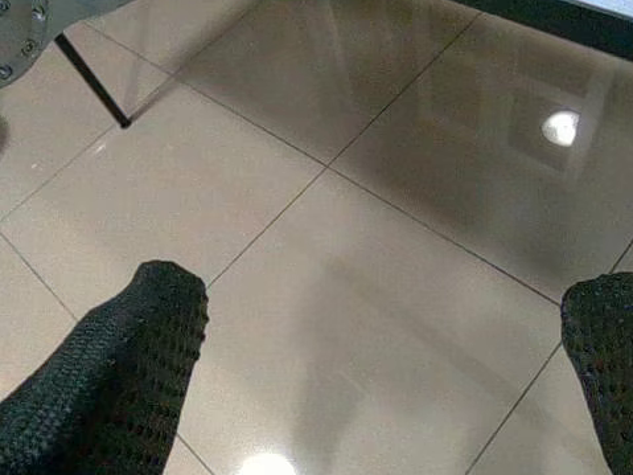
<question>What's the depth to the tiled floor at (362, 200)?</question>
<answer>Roughly 98.7 cm.</answer>
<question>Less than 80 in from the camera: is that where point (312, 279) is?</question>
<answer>Yes.</answer>
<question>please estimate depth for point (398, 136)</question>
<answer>Roughly 103.7 cm.</answer>
